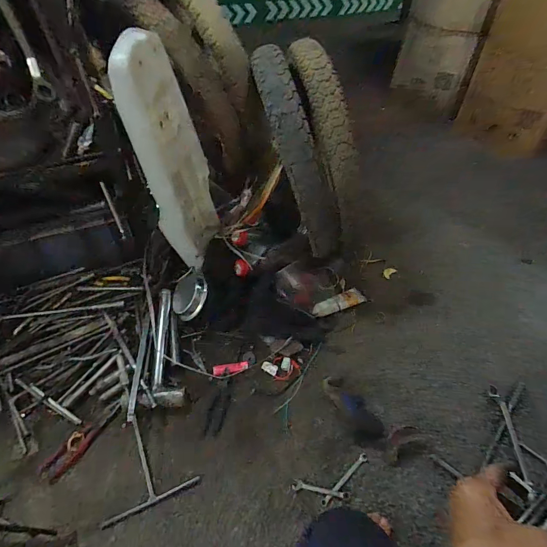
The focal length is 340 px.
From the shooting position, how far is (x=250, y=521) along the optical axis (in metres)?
0.698

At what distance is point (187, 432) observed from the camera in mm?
774

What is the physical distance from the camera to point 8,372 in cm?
84.0

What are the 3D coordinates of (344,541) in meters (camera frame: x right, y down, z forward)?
(0.137, 0.518, 0.663)

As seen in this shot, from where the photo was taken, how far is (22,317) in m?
0.910

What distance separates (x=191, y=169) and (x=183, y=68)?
0.289 metres

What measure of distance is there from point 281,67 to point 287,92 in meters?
0.073

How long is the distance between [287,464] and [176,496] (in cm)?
24.1

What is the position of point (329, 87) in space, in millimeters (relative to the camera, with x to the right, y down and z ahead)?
(123, -404, 745)

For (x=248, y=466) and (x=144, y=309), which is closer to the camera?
(x=248, y=466)

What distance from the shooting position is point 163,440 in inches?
29.84

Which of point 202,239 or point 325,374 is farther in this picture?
point 202,239

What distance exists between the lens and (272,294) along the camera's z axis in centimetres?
95.4

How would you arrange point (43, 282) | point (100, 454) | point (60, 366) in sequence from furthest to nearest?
point (43, 282) → point (60, 366) → point (100, 454)

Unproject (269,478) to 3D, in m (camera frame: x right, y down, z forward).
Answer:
(-0.009, 0.447, 0.746)

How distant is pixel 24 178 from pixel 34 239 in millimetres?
162

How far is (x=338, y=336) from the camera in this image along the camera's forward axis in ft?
2.977

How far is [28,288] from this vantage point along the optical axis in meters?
0.935

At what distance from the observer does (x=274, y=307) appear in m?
0.946

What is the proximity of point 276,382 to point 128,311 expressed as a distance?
442 millimetres

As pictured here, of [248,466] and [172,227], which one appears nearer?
[248,466]

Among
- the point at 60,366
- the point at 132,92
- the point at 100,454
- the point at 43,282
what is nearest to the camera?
the point at 132,92

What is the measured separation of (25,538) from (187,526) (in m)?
0.297
